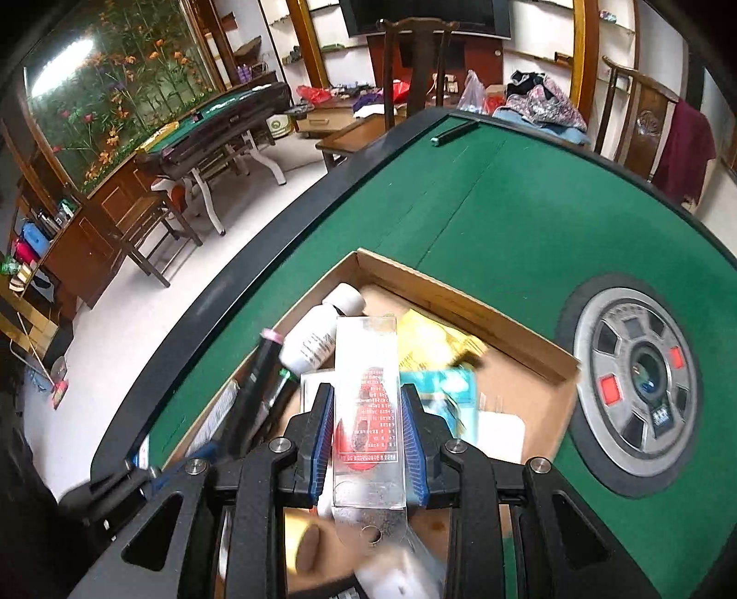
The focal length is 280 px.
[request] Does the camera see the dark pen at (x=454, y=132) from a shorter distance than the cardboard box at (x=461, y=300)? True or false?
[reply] false
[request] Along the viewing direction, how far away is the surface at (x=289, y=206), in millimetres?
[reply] 349
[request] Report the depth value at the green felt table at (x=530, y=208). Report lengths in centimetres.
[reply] 28.6
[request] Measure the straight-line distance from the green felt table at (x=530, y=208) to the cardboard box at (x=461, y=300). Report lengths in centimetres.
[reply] 20.4
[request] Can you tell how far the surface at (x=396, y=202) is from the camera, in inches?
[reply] 12.6
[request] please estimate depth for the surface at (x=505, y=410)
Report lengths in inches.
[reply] 7.1
